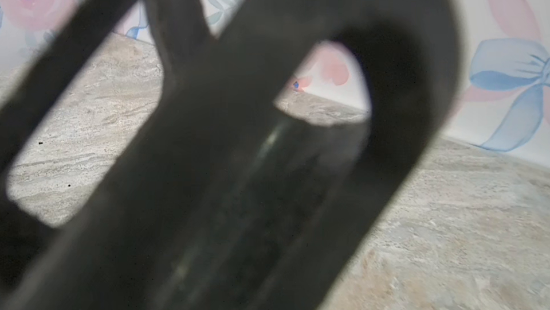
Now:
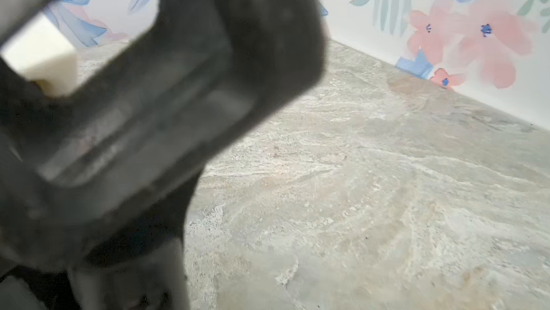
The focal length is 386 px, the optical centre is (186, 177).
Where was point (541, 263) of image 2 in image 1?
[412, 234]
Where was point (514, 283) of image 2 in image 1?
[399, 259]
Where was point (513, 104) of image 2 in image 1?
[352, 98]
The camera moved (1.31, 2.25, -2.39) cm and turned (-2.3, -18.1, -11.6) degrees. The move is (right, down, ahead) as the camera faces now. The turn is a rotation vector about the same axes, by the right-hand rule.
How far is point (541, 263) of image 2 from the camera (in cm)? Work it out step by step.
Match in image 1: (412, 234)
Lens distortion: small, but non-square pixels can throw off triangulation
Depth by eye: about 27.1 cm
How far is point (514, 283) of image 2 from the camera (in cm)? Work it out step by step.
Match in image 1: (399, 259)
Lens distortion: small, but non-square pixels can throw off triangulation
Depth by eye: about 26.0 cm
